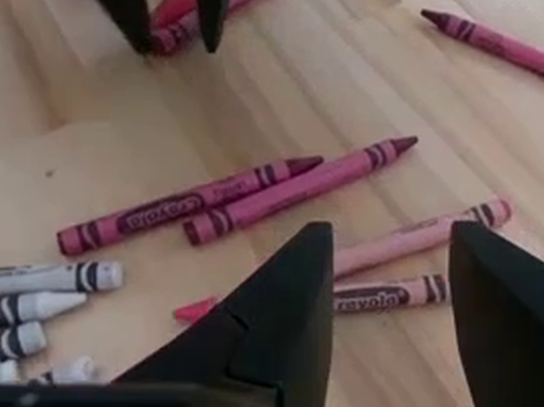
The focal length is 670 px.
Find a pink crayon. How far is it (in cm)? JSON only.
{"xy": [360, 164], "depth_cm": 23.5}
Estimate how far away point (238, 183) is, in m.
0.226
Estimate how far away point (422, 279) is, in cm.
21.1
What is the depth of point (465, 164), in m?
0.246
